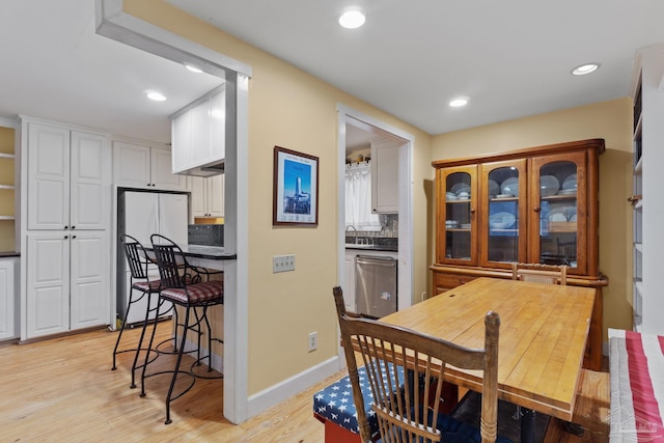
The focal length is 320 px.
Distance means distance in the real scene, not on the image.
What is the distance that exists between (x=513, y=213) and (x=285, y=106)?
2422mm

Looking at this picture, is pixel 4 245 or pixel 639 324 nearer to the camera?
pixel 639 324

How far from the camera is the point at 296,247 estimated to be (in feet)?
7.66

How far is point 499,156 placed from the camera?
10.4 feet

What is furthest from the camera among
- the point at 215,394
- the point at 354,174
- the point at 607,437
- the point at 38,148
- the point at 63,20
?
the point at 354,174

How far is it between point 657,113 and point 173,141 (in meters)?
3.94

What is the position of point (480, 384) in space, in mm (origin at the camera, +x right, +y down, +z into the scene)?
(417, 456, 902)

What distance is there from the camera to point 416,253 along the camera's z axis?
3709 millimetres

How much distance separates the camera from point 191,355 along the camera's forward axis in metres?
2.96

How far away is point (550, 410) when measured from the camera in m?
0.80

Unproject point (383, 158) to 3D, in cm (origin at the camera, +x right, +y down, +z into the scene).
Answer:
(67, -83, 421)

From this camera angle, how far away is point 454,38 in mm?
1953

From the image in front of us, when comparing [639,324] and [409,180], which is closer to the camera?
[639,324]

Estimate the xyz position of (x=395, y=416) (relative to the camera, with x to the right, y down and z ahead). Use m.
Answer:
(0.19, 0.58, 0.96)

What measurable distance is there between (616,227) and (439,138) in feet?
6.50

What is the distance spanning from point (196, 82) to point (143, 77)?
377 mm

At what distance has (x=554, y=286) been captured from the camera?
2.20 meters

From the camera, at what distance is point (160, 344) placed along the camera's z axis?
3039mm

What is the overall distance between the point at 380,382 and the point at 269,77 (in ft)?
6.36

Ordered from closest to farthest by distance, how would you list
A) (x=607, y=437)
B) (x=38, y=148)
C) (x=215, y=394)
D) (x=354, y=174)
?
1. (x=607, y=437)
2. (x=215, y=394)
3. (x=38, y=148)
4. (x=354, y=174)

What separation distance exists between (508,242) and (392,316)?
7.34ft

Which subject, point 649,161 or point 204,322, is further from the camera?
point 204,322

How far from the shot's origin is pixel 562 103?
117 inches
